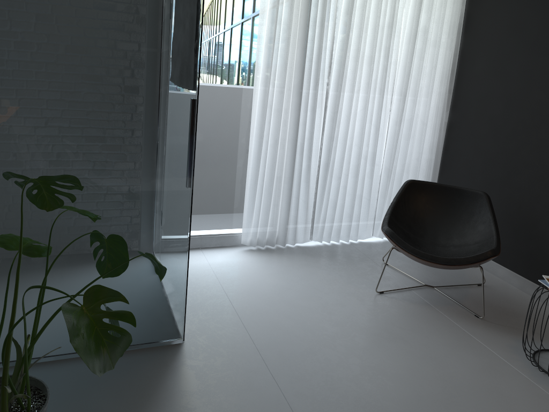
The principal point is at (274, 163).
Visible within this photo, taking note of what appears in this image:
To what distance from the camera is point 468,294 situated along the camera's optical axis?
335 cm

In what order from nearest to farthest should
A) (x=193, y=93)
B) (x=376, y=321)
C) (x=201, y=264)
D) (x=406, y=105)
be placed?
(x=193, y=93) → (x=376, y=321) → (x=201, y=264) → (x=406, y=105)

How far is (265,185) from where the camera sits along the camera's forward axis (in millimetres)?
3743

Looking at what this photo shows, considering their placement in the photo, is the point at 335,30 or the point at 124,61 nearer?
the point at 124,61

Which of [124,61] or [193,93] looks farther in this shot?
[193,93]

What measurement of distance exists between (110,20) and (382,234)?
3041mm

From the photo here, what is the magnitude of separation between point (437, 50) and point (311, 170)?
1.46 metres

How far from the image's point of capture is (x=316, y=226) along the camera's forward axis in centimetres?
396

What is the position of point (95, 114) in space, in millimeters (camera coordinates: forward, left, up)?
(2074, 783, 215)

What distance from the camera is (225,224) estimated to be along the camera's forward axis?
3801 millimetres

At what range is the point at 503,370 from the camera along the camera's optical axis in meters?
2.50

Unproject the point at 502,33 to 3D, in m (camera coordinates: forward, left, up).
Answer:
(3.67, -1.77, 1.01)

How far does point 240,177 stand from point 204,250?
633 mm

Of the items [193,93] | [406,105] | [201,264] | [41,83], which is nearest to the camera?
[41,83]

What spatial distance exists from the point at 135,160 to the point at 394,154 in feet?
8.18

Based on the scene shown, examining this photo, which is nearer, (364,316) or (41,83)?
(41,83)

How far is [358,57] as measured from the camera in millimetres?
3699

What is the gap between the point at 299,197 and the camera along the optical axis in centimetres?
387

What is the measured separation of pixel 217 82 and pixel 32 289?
1921 mm

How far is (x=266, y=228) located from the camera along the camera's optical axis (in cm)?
378

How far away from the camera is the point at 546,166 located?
3316 mm

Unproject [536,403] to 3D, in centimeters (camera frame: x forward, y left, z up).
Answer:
(227, -126, -115)

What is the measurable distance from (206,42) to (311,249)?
183 centimetres
